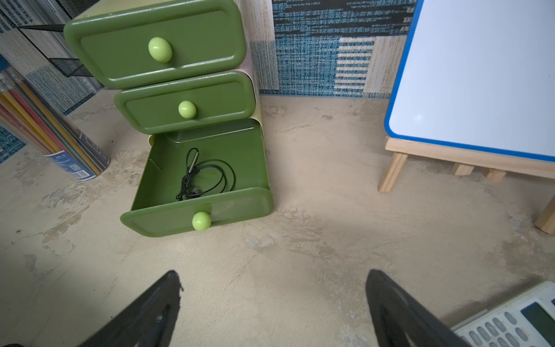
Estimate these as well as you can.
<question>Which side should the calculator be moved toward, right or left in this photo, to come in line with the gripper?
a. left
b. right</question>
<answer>a</answer>
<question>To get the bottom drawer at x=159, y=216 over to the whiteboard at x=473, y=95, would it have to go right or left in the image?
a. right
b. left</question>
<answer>a</answer>
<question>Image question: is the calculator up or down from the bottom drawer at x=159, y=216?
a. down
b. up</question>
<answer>a</answer>
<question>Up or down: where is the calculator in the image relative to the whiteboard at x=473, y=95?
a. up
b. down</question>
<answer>b</answer>
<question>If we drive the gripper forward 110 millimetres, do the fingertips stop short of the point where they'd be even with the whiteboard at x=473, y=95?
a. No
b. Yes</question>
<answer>b</answer>
